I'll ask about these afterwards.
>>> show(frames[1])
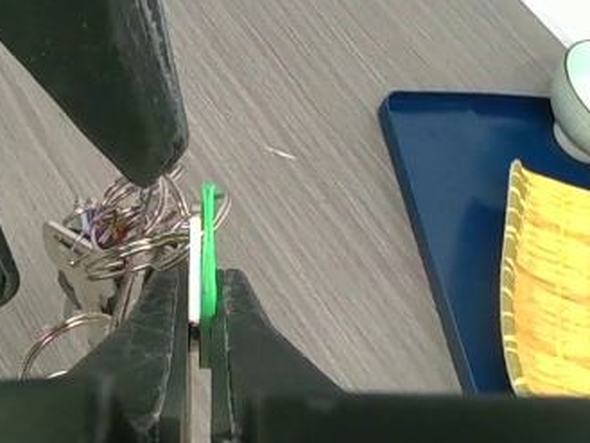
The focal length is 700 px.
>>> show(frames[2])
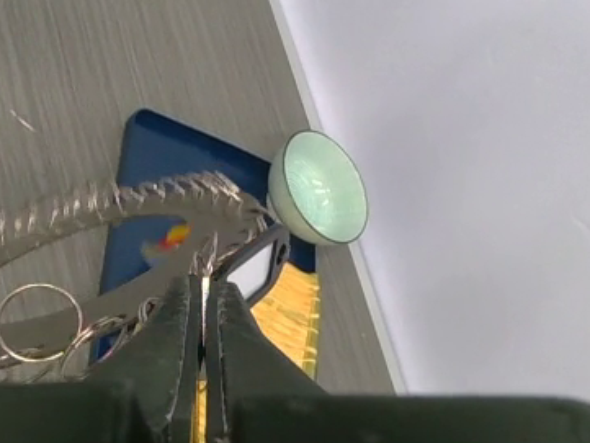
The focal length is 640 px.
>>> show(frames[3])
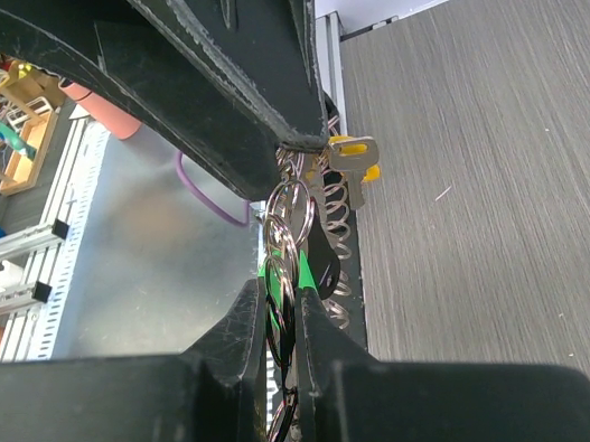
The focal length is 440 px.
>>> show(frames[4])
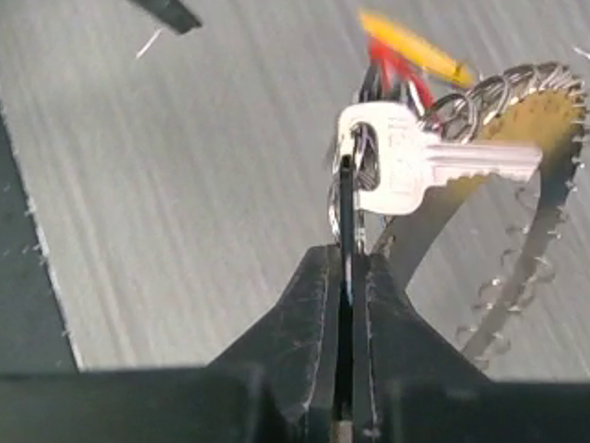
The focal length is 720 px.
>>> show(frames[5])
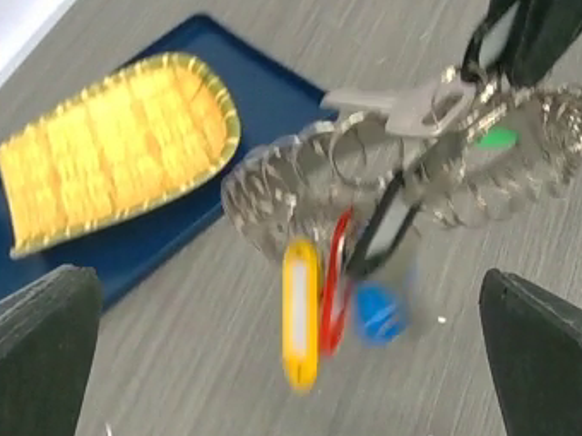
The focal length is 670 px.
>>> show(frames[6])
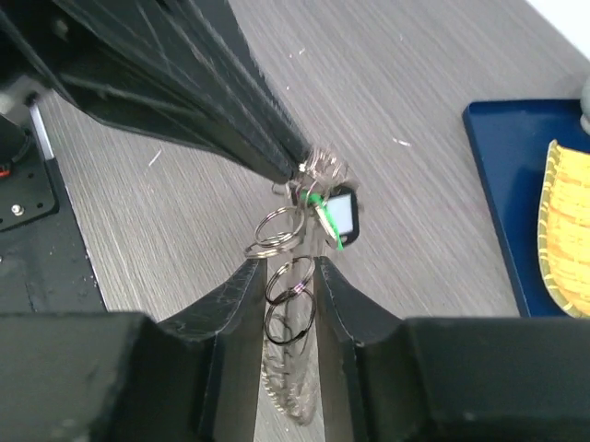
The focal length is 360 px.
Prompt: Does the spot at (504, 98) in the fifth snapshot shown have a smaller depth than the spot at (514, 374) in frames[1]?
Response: Yes

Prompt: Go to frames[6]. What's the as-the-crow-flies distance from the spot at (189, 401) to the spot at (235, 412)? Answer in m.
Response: 0.026 meters

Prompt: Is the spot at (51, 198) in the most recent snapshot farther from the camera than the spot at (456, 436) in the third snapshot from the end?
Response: Yes

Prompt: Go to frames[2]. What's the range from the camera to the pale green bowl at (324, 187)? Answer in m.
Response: 0.629 meters

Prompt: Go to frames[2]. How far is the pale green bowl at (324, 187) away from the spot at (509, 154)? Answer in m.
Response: 0.169 meters

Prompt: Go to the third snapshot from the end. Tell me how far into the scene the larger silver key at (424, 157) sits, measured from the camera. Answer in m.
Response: 0.152 meters

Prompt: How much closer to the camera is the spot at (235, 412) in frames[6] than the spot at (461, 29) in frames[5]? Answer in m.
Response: 0.541 meters

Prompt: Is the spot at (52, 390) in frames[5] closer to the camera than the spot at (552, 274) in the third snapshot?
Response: Yes

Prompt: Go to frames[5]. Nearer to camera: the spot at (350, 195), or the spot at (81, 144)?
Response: The spot at (350, 195)

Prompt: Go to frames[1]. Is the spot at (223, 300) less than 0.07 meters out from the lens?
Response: No

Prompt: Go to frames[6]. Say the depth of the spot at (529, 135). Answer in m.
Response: 0.452 meters

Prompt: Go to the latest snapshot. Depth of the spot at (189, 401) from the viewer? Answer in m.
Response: 0.054 meters

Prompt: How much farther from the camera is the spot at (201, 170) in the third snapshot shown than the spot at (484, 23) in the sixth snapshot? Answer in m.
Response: 0.147 meters

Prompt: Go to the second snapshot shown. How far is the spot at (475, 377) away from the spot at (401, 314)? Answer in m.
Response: 0.097 meters

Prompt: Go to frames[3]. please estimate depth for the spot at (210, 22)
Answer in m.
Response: 0.108 meters

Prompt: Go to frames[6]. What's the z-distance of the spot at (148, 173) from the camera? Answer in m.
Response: 0.406 meters

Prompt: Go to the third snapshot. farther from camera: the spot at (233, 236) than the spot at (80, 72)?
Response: Yes

